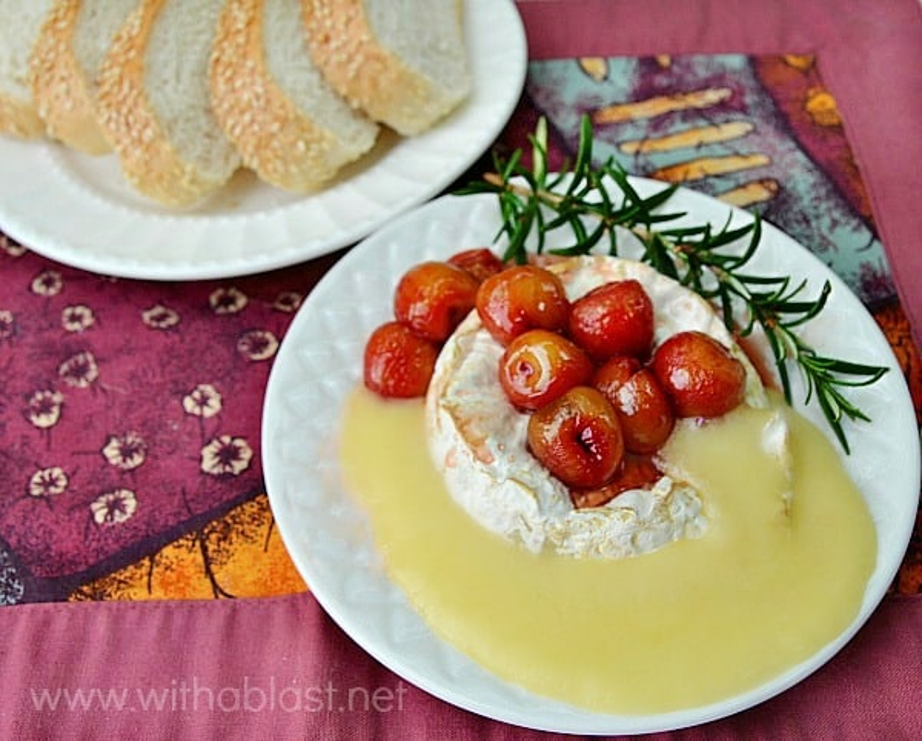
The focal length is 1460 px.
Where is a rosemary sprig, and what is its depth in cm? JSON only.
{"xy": [672, 252], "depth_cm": 46.3}
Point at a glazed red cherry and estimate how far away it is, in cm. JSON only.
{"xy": [578, 438], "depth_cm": 39.6}
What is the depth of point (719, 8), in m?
0.613
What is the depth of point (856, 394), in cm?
43.8
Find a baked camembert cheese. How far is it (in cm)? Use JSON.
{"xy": [524, 483], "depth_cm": 40.2}
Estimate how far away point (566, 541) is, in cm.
40.2
